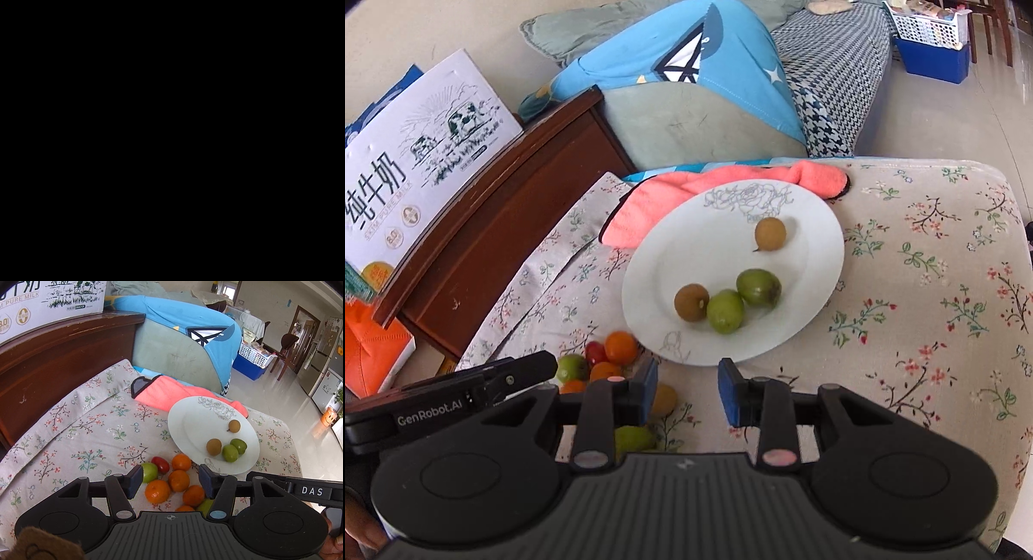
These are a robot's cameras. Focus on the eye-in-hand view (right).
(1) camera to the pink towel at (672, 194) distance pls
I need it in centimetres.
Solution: 37.2
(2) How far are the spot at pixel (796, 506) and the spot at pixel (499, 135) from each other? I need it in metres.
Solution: 0.558
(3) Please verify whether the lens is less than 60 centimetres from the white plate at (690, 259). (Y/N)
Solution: Y.
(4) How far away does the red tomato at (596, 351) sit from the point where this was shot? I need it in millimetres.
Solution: 277
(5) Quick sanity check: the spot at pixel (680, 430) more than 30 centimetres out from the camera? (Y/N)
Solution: N.
